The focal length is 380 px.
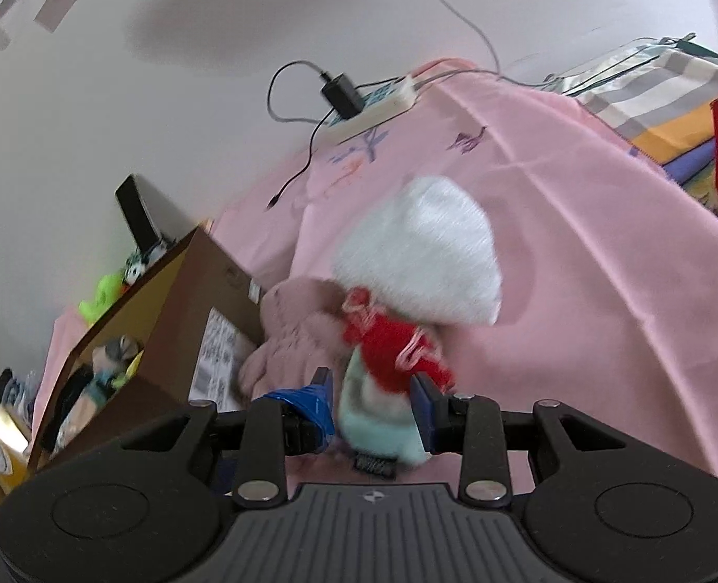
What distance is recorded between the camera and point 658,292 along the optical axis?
0.16 m

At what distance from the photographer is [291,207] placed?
0.53m

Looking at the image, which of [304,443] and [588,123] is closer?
[304,443]

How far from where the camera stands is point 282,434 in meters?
0.08

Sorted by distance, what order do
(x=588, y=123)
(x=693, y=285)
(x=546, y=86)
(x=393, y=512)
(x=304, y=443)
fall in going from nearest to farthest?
1. (x=393, y=512)
2. (x=304, y=443)
3. (x=693, y=285)
4. (x=588, y=123)
5. (x=546, y=86)

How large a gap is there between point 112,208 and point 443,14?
0.79 meters

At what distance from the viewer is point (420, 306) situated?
22.5cm

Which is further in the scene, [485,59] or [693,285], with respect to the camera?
[485,59]

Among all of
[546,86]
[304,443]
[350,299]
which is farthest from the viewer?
[546,86]

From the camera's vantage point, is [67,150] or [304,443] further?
[67,150]

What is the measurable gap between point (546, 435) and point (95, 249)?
0.99 metres

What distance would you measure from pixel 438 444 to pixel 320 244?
0.33m

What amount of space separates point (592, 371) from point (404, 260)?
0.12 metres

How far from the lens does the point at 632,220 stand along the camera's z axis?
0.654ft

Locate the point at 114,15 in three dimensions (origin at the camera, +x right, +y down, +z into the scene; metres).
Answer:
(-0.468, -0.512, 0.476)

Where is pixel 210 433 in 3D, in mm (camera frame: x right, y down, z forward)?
(-34, 32, 80)

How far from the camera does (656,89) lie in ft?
1.23

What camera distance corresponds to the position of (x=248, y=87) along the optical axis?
2.044 feet

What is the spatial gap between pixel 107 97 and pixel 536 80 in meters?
0.86

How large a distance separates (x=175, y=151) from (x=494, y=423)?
77.9 cm

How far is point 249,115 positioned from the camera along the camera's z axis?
657 millimetres

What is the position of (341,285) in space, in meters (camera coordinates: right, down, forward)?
(-0.013, -0.004, 0.290)

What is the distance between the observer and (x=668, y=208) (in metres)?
0.18
